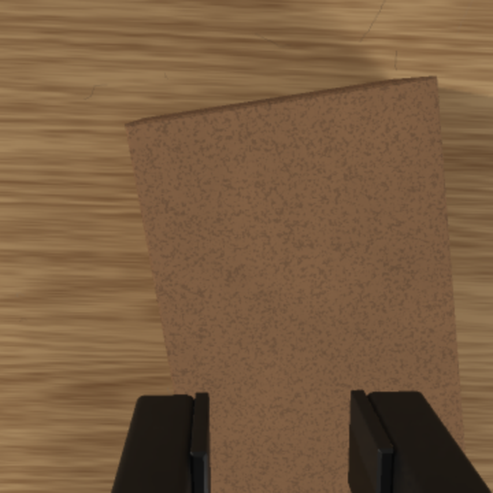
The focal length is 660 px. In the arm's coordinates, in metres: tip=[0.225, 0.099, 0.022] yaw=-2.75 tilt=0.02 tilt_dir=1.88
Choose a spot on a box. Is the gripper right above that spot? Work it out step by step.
Box: at (300, 270)
Going straight down, the gripper lands at: (253, 288)
Gap right in the image: about 0.014 m
Gap up in the image: about 0.006 m
Image right, in the arm's axes = (cos(yaw), sin(yaw)) = (cos(-2.75), sin(-2.75)) = (-0.924, -0.382)
Image up, in the arm's axes = (-sin(yaw), cos(yaw)) = (0.382, -0.924)
Move = gap right * image right + gap up * image up = 0.014 * (-0.924, -0.382) + 0.006 * (0.382, -0.924) = (-0.011, -0.011) m
Goal = tip + move = (0.225, 0.099) + (-0.011, -0.011) = (0.214, 0.088) m
Length of the move = sqrt((-0.011)^2 + (-0.011)^2) = 0.016 m
Lined up (within 0.02 m)? 0.016 < 0.02, so yes
